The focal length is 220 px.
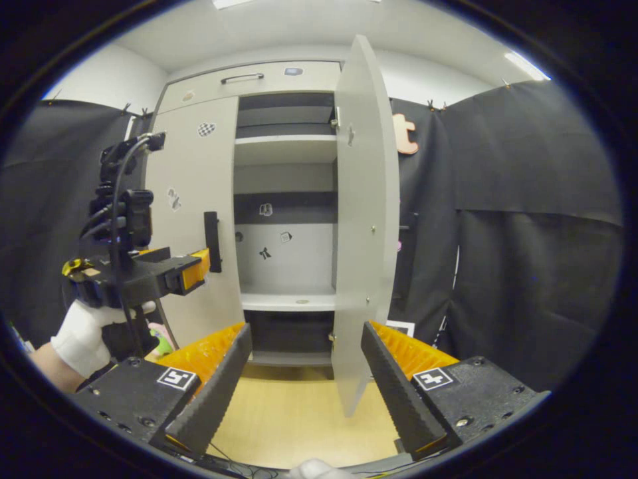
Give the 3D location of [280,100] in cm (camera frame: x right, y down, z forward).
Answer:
(-9.2, -42.2, 44.5)

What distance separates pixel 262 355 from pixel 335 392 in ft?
0.96

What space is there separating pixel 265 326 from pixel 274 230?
42.1 centimetres

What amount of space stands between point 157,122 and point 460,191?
1341 mm

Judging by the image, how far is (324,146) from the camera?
0.47m

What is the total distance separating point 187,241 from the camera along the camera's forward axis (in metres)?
0.43

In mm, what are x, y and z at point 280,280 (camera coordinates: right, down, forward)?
(-148, 181, 807)

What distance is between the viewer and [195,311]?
0.47 m

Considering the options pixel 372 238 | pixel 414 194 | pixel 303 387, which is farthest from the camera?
pixel 414 194

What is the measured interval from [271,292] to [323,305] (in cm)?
21.9

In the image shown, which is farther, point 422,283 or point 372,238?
point 422,283

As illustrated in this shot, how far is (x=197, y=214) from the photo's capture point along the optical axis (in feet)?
1.38

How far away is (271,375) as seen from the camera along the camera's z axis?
0.62 m

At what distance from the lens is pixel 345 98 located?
30.8 cm

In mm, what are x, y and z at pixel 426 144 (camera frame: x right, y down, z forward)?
(599, -586, 949)

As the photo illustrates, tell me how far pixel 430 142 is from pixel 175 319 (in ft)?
4.74

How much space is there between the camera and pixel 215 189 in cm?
41.7

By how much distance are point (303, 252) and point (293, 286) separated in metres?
0.15

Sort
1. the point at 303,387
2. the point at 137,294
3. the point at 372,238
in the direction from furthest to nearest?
the point at 303,387 → the point at 372,238 → the point at 137,294

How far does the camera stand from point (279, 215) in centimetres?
76.2

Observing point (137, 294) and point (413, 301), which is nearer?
point (137, 294)

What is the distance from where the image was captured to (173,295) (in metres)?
0.45
